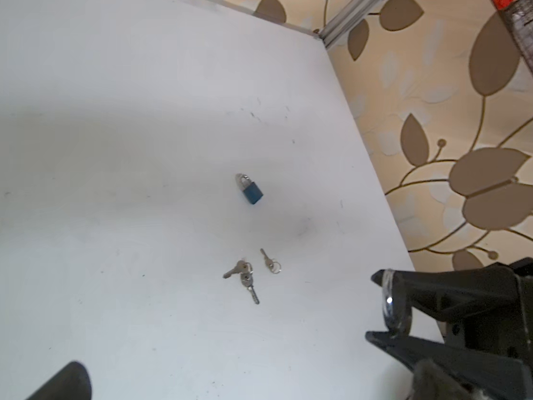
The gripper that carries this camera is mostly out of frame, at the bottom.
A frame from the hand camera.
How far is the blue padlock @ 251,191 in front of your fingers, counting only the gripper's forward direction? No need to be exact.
0.35 meters
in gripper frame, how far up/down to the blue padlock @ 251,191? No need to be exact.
down by 0.11 meters
